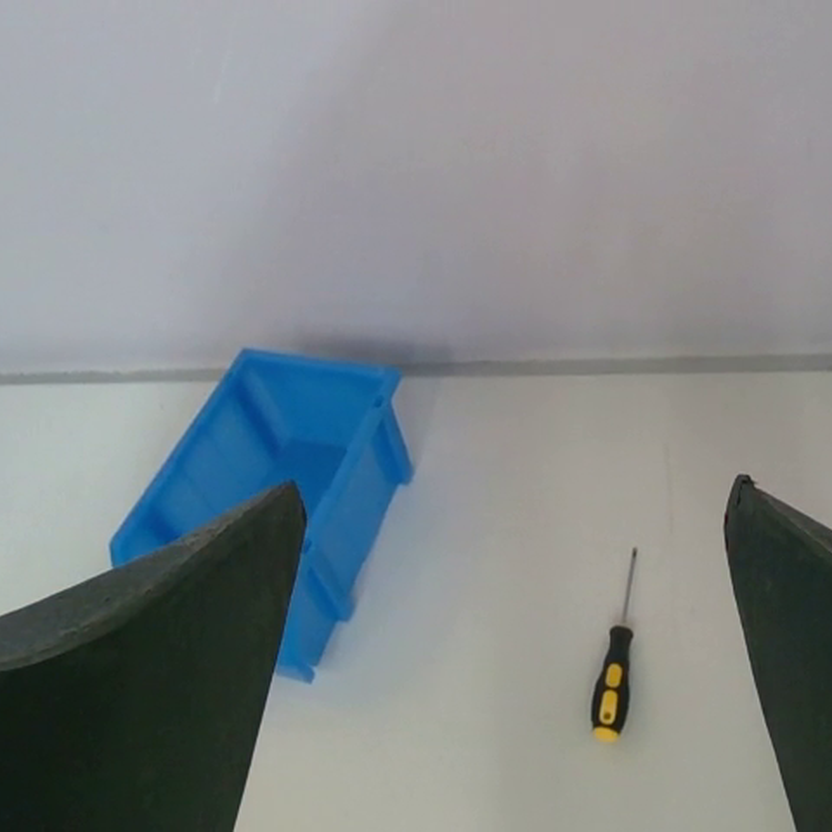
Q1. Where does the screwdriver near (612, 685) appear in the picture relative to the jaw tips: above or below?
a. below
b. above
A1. a

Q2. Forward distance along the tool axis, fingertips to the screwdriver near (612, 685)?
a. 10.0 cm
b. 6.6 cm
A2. a

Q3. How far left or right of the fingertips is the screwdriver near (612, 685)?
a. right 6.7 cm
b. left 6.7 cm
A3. a

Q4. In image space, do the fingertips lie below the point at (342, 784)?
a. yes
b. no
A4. b

